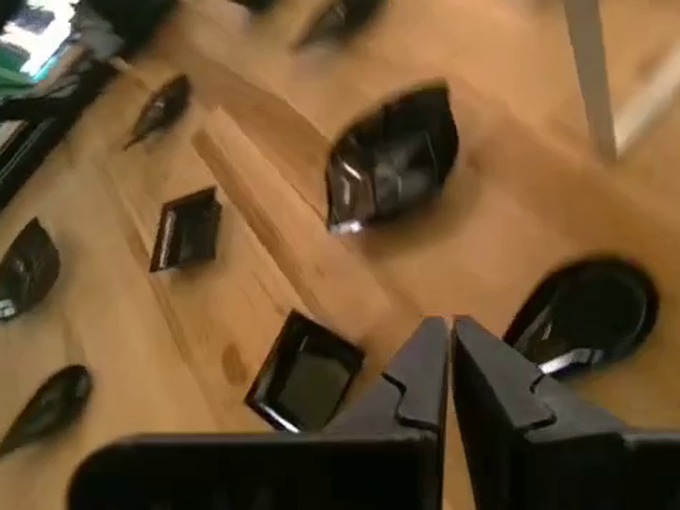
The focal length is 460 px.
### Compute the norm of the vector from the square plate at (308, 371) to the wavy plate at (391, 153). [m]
It's about 0.138 m.

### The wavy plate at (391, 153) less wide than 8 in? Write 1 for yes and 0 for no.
1

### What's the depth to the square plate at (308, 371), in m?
0.267 m from the camera.

